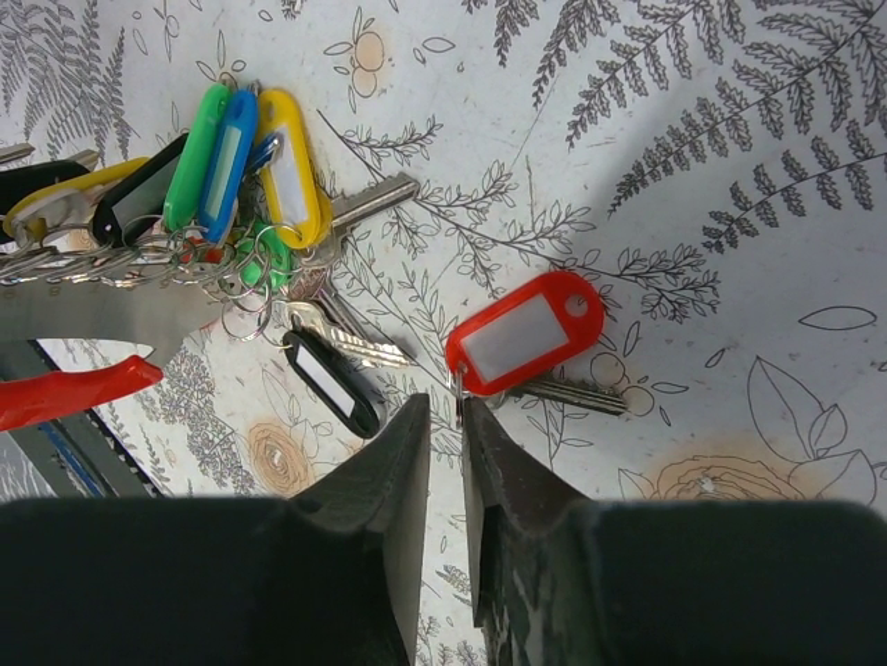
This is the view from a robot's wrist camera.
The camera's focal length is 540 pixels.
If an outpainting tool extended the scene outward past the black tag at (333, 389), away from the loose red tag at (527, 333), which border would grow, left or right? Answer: left
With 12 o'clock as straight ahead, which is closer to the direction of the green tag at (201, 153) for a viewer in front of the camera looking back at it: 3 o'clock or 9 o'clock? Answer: 3 o'clock
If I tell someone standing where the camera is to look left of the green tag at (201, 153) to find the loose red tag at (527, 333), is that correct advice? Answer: no
